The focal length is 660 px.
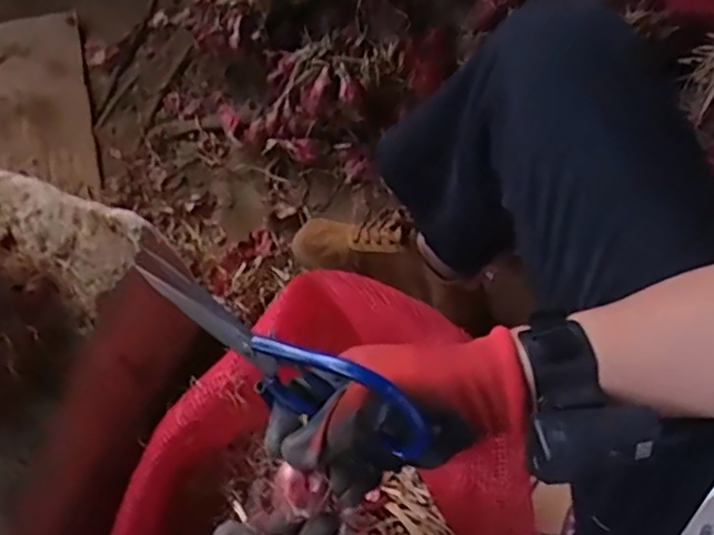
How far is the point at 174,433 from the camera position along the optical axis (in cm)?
50.3

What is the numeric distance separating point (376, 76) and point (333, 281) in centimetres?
52.2

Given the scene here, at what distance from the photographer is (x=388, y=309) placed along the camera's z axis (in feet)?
1.74

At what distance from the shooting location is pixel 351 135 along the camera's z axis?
0.97m

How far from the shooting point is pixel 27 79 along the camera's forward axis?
1056mm

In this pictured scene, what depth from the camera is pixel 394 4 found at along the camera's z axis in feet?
3.26

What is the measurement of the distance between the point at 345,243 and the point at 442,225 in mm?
152

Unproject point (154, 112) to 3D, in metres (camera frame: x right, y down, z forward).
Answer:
(-0.306, -0.236, 1.023)

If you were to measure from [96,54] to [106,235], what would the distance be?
0.60 m

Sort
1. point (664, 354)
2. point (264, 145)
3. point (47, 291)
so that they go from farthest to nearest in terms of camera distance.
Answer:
1. point (264, 145)
2. point (47, 291)
3. point (664, 354)

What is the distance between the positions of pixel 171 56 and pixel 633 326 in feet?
2.95

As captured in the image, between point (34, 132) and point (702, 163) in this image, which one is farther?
point (34, 132)

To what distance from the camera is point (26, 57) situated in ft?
3.54

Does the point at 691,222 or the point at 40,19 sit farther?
the point at 40,19

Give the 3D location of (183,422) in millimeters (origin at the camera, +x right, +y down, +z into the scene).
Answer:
(-130, 117, 505)

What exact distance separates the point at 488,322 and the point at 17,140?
0.73 m

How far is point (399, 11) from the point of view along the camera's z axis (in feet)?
3.28

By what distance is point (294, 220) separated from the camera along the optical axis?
0.95 m

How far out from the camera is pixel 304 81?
0.96m

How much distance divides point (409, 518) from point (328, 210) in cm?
56.5

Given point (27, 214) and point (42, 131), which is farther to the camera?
point (42, 131)

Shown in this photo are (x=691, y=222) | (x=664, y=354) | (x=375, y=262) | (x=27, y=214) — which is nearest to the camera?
(x=664, y=354)

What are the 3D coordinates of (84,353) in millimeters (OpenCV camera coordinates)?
(-227, 72, 565)
